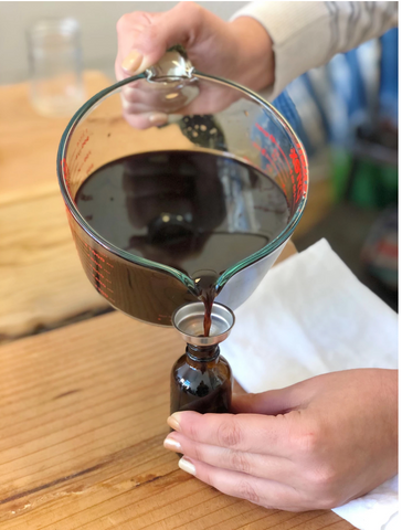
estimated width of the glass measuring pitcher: 160 mm
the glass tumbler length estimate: 103 mm
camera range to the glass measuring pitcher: 569 mm
